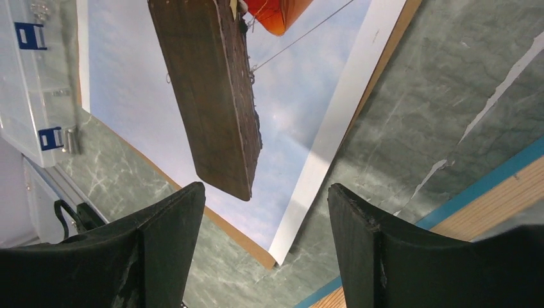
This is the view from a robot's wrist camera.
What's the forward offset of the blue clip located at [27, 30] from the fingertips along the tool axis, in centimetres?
About 20.2 cm.
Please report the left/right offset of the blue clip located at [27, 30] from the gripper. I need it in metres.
0.258 m to the left.
